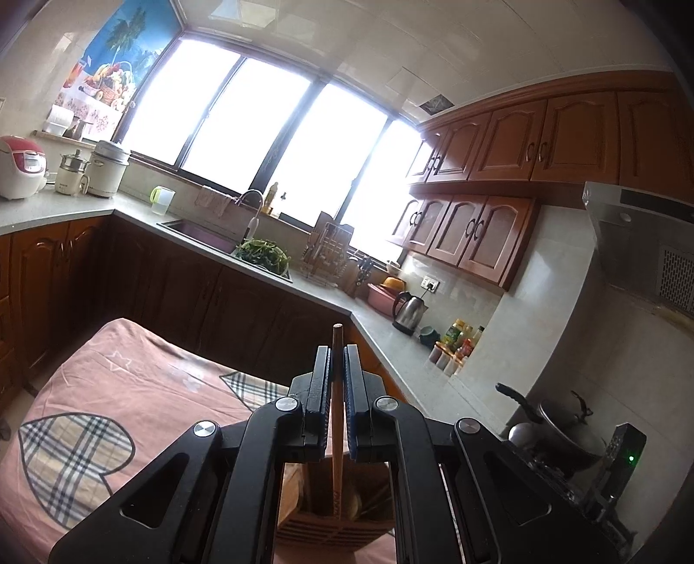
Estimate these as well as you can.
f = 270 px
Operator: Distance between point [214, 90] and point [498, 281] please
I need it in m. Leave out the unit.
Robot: 2.28
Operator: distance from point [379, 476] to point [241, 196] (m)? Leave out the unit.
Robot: 1.70
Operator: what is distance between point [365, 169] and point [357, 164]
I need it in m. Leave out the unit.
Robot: 0.08
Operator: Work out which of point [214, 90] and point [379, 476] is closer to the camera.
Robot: point [379, 476]
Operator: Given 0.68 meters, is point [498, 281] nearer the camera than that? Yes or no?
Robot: no
